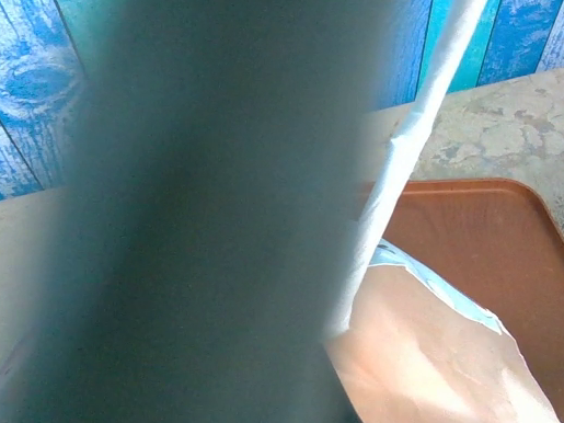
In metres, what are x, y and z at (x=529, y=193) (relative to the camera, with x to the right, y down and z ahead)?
(0.247, -0.018, 0.419)

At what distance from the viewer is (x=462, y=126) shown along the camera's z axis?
507mm

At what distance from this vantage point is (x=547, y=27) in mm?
543

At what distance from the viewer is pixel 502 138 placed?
489 mm

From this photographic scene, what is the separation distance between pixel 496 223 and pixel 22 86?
475 millimetres

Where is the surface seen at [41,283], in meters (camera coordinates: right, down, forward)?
(-0.221, 0.066, 0.395)

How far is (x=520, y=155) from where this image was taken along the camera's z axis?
469 mm

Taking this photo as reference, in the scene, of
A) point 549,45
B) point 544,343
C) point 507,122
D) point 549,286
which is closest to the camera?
point 544,343

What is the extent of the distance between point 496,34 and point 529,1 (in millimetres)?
49

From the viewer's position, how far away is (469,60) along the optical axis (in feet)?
1.786

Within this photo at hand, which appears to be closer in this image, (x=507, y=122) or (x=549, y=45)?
(x=507, y=122)

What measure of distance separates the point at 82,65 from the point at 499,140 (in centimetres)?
45.6

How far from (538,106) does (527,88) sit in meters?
0.042

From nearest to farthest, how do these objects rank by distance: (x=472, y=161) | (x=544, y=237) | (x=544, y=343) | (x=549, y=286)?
1. (x=544, y=343)
2. (x=549, y=286)
3. (x=544, y=237)
4. (x=472, y=161)

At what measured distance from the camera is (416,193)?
0.436m

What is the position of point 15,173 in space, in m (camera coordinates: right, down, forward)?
(-0.293, -0.042, 0.471)

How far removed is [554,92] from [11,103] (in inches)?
24.93

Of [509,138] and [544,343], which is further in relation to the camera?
[509,138]

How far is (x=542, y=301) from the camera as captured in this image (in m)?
0.350

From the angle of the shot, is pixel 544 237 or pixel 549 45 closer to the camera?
pixel 544 237

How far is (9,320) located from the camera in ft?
1.218

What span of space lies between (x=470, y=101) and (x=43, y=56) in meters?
0.486

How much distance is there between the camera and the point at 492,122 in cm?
50.9
